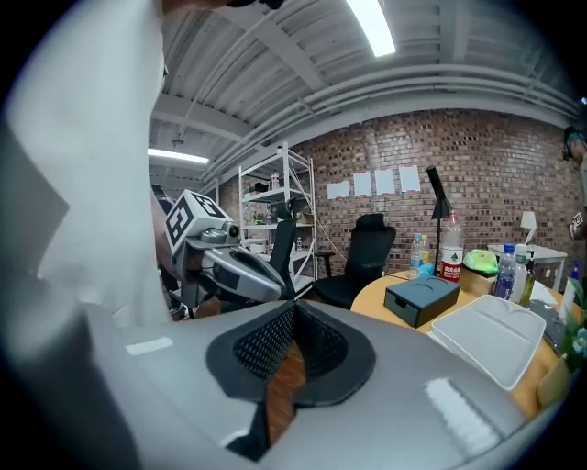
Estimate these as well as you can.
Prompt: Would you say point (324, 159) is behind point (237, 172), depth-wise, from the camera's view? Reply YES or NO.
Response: NO

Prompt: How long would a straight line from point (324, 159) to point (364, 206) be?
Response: 2.8 ft

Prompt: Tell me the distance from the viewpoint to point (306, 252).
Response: 6.2 ft

